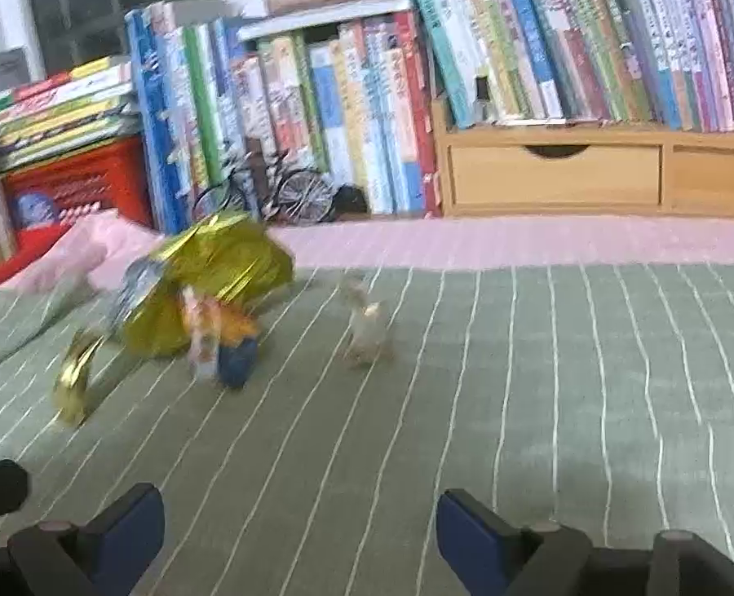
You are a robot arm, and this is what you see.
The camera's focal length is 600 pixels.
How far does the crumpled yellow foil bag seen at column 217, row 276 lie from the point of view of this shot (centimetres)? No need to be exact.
~42 centimetres
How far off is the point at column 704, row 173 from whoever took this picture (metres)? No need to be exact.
~0.58 metres
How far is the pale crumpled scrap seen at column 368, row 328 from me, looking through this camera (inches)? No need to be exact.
~16 inches
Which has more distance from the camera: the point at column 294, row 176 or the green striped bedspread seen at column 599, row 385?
the point at column 294, row 176
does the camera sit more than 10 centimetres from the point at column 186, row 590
yes
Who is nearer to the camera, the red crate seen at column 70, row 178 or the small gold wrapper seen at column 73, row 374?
the small gold wrapper
